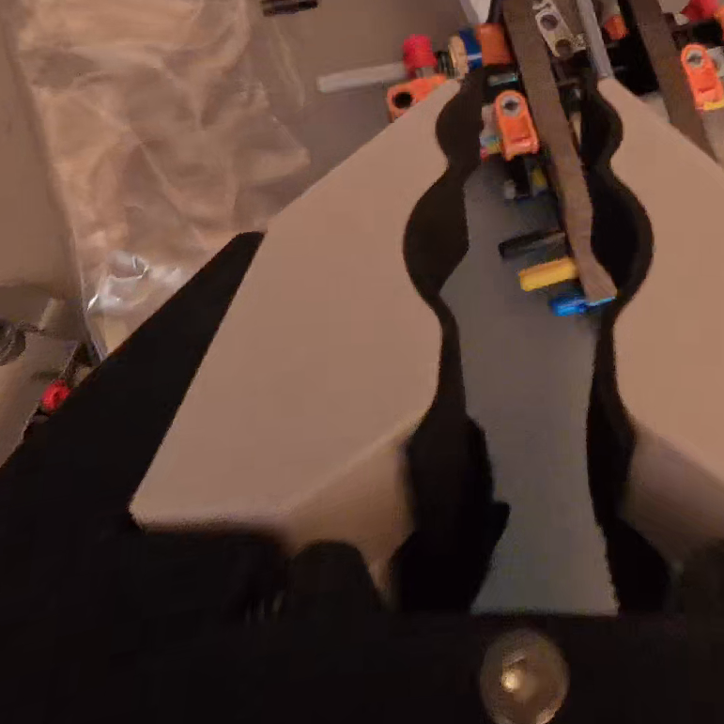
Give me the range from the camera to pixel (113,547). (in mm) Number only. 72
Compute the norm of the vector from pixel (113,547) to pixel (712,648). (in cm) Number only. 4.6
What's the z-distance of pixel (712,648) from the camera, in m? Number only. 0.054
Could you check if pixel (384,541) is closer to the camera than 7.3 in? Yes.
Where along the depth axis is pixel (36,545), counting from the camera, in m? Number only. 0.074
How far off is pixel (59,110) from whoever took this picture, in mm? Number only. 224
